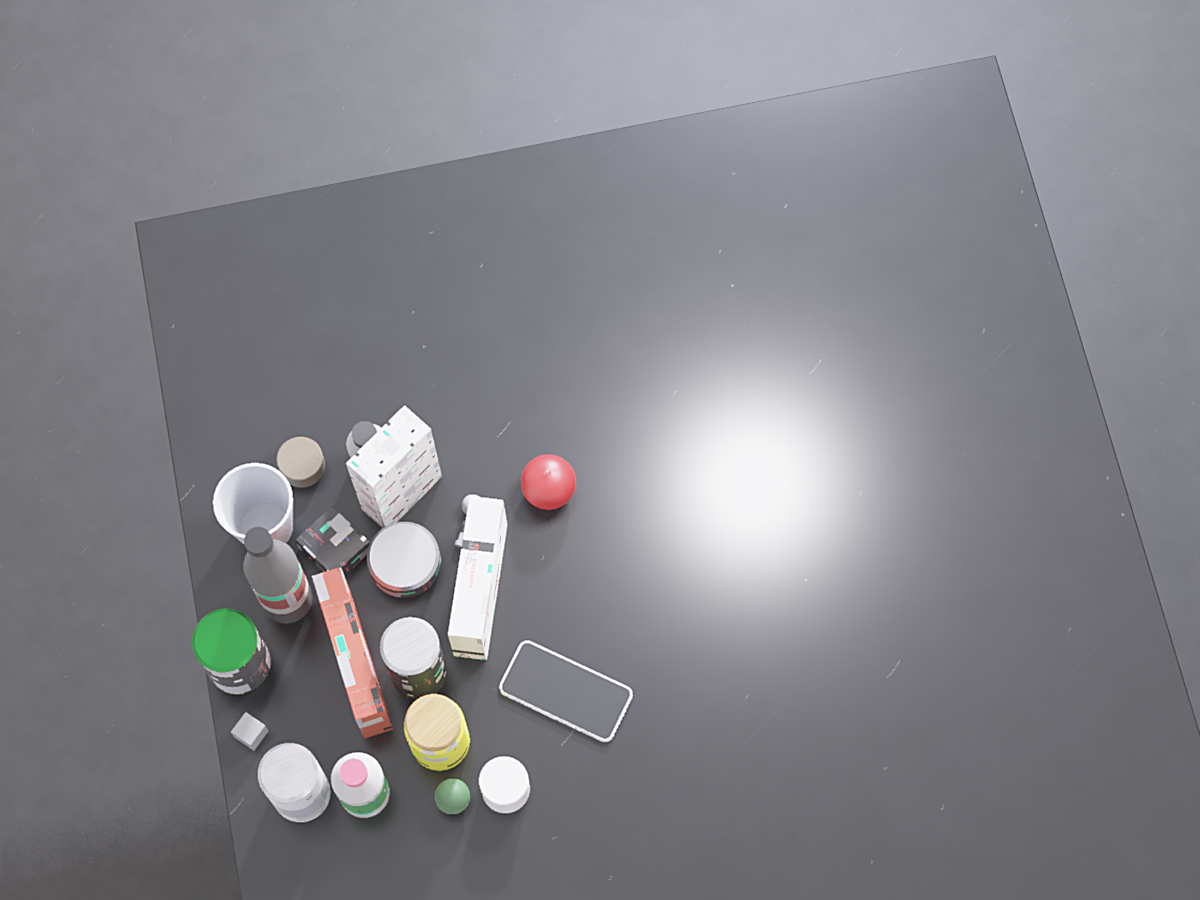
Taking depth into account, what's the distance between the ball @ (x=452, y=796) and the can @ (x=413, y=657) in m? About 0.17 m
What's the range from the camera to the can @ (x=413, y=657) in m? About 2.63 m
What's the camera's distance to the ball @ (x=452, y=796) in m? About 2.66 m
Say the depth of the bottle @ (x=360, y=785). Report lengths in m. About 2.60 m
